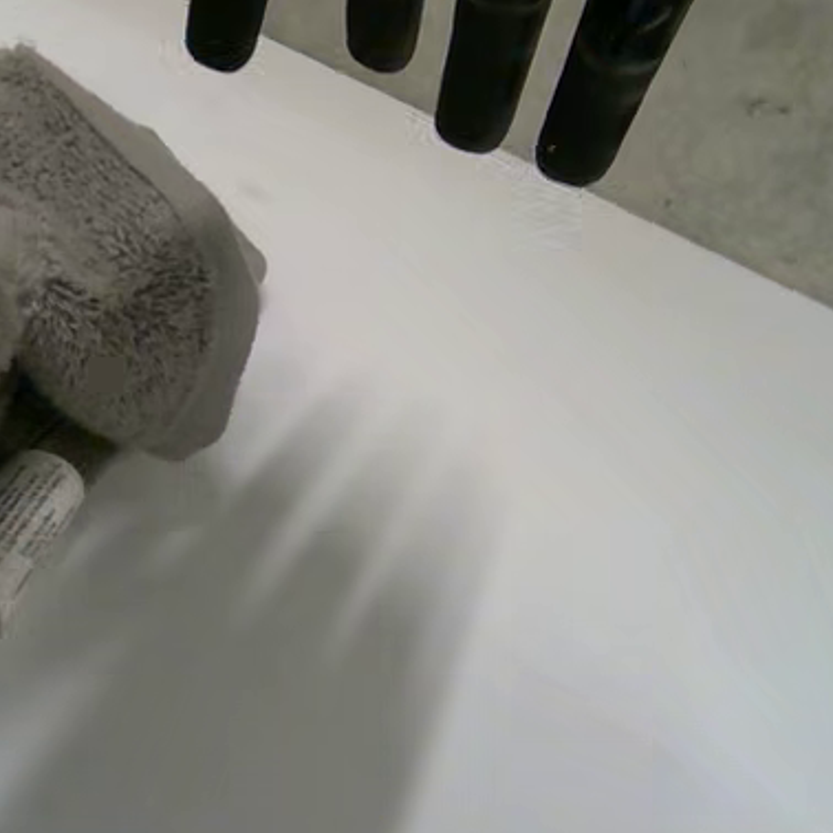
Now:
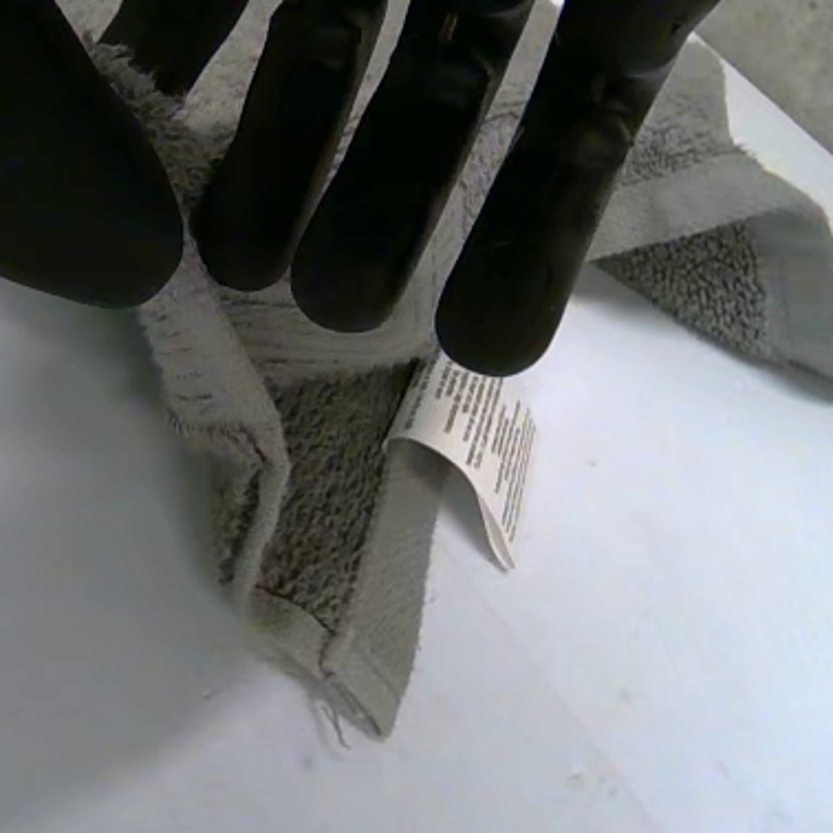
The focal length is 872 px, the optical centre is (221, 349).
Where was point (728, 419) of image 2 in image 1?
[338, 296]
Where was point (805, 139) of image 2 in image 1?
[394, 104]
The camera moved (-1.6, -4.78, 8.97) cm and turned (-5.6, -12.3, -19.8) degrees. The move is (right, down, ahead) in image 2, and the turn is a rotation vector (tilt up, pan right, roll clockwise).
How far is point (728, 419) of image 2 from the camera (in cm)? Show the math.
In image 1: (338, 296)
Lens distortion: small
Without the rotation = (338, 296) rotated by (5.6, 12.3, 19.8) degrees = (563, 285)
Shift in x = 563 - 728 = -165 px
Pixels from centre = 563 - 221 = 342 px
Depth = (focal length * move right - pixels from centre * move ahead) / shift = (872 * (-1.6) - 342 * 8.97) / (-165) = (-1395.2 - 3067.74) / (-165) = -4462.94 / (-165) = 27.0 cm
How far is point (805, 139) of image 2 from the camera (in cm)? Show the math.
In image 1: (394, 104)
Lens distortion: too large to triangulate
Depth: about 54.8 cm
